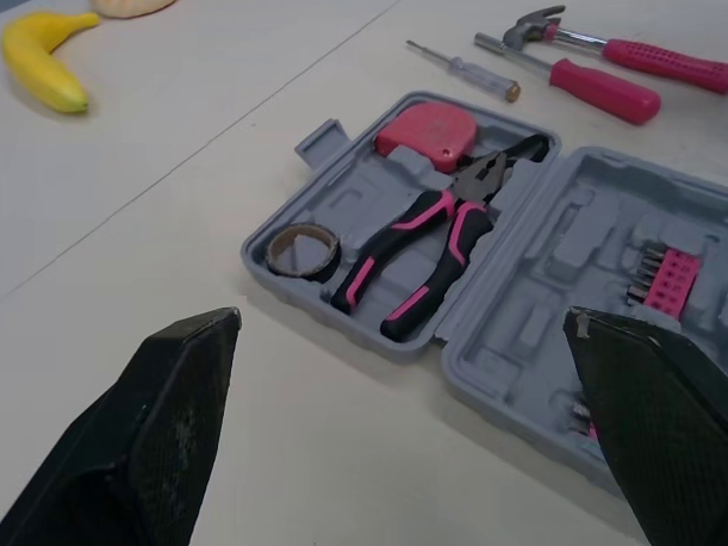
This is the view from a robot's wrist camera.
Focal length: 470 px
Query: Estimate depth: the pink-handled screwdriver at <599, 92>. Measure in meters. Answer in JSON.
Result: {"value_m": 0.358}
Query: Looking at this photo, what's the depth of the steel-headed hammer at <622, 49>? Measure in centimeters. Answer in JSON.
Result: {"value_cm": 39.3}
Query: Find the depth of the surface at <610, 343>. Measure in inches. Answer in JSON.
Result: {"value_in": 3.3}
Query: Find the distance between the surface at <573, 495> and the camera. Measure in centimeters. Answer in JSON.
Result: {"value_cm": 19.4}
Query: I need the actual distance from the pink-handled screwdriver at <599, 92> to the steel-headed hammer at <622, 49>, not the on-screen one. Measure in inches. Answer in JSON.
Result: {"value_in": 2.8}
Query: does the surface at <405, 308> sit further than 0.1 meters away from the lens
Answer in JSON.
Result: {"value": true}
